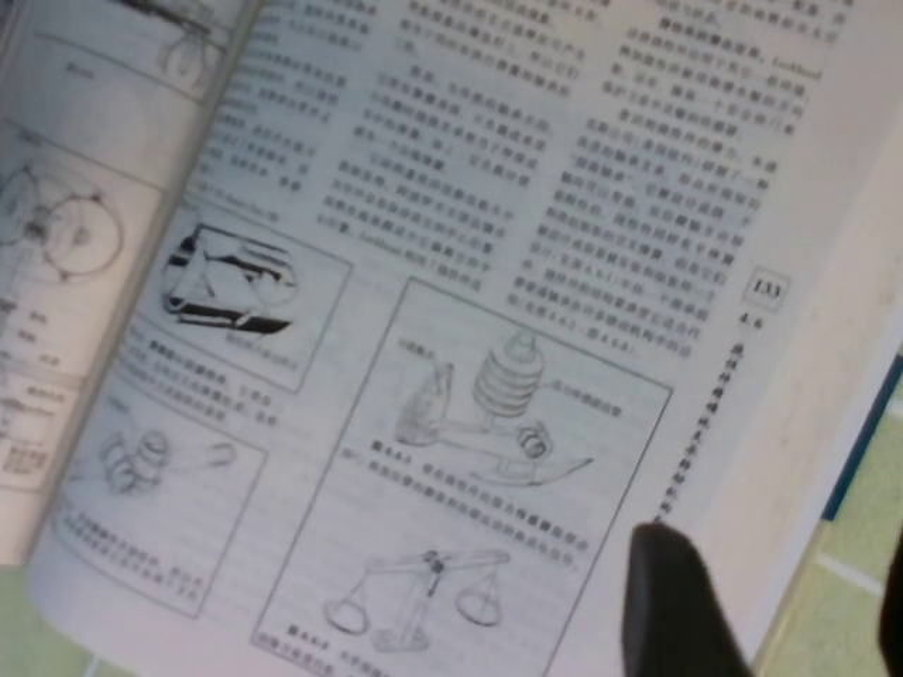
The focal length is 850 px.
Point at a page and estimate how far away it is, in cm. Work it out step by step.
Location: (484, 278)
Edges: (185, 197), (746, 435)
Apparent size = √((746 − 185)² + (435 − 197)²) = 609 px
Physical size ≈ 16.3 cm
Distance = focal length × physical size ÷ apparent size = 850 × 16.3 ÷ 609 = 22.8 cm
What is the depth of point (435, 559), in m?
0.22
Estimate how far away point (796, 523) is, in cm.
21.4
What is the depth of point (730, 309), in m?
0.21
